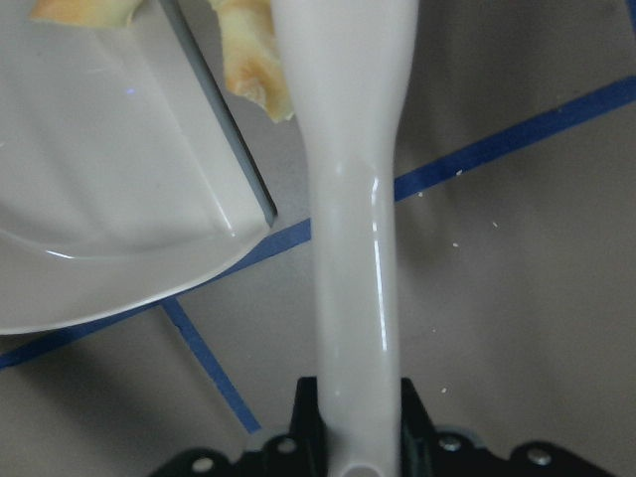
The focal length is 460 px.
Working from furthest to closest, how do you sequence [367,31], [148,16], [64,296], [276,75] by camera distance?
[64,296] > [148,16] > [276,75] > [367,31]

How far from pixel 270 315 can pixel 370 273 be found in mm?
124

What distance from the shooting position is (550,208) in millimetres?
195

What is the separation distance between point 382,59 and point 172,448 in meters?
0.27

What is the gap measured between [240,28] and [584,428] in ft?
0.81

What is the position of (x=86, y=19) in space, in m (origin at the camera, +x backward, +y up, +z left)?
(-0.182, 0.088, 0.092)

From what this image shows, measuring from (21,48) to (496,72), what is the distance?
20.1cm

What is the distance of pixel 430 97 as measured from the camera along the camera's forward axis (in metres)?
0.18

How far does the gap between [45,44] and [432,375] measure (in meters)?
0.24

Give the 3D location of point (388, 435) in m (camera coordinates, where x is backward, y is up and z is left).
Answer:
(-0.127, -0.054, -0.019)

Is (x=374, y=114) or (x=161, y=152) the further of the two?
(x=161, y=152)

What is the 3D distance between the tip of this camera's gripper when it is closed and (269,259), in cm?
8.8

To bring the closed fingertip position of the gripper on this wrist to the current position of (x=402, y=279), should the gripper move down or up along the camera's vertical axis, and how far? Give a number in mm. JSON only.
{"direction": "up", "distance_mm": 39}

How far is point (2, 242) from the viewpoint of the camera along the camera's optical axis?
227 millimetres

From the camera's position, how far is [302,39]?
117 millimetres

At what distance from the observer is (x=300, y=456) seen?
109mm

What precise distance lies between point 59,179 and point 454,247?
19.0cm

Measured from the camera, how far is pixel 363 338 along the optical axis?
0.406 ft

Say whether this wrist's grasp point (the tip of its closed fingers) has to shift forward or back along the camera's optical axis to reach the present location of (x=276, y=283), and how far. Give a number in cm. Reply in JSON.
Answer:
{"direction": "forward", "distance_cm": 6.8}

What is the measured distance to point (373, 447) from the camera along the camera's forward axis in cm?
12.6

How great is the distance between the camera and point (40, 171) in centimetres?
22.2

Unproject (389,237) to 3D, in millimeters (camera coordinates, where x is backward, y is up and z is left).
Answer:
(-123, 1, -19)

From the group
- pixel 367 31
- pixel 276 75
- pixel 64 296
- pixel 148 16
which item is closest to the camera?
pixel 367 31

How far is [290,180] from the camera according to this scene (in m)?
0.21

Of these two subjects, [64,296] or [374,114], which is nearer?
[374,114]

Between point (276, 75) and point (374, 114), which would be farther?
point (276, 75)

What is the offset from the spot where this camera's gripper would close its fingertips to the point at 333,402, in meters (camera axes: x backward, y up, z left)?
(0.034, 0.013, 0.008)
